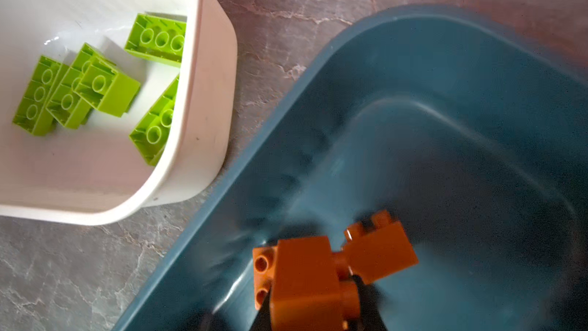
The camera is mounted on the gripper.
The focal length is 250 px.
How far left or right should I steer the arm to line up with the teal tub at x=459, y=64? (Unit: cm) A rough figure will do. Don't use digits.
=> Right seven centimetres
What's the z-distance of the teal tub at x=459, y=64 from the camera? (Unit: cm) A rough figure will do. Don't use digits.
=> Eleven centimetres
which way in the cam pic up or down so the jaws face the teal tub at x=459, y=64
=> Up
